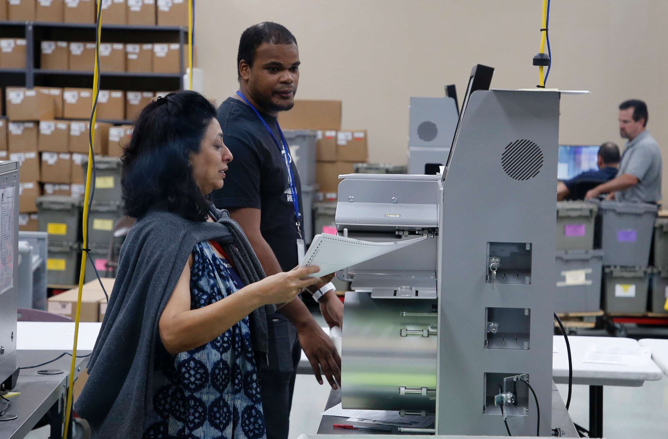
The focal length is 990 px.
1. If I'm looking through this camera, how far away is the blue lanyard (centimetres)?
308cm
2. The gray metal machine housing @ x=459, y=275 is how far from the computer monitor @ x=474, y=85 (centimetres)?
48cm
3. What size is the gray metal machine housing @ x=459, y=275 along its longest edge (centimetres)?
89cm
